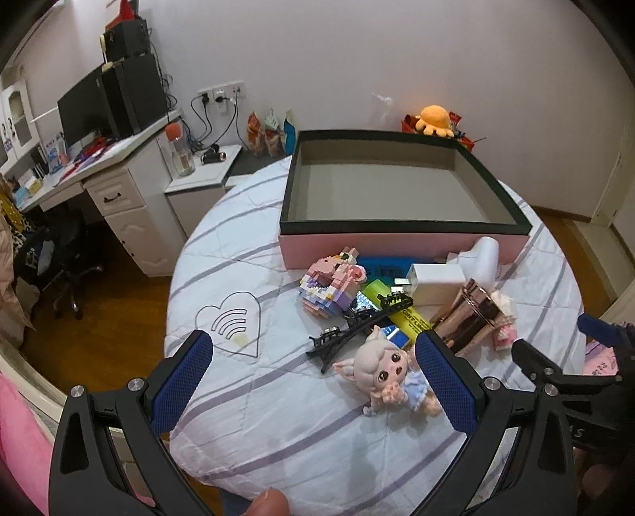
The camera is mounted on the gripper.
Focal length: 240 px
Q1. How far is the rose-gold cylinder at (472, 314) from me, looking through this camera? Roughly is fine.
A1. 15 centimeters

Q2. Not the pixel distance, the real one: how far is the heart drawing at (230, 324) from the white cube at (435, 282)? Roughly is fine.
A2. 18 centimeters

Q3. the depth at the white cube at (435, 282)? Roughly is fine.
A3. 19 centimeters

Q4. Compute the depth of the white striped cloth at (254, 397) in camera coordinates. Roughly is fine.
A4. 16 centimeters

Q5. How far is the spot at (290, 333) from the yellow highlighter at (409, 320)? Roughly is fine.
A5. 10 centimeters

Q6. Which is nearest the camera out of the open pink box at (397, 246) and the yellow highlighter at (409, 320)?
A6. the yellow highlighter

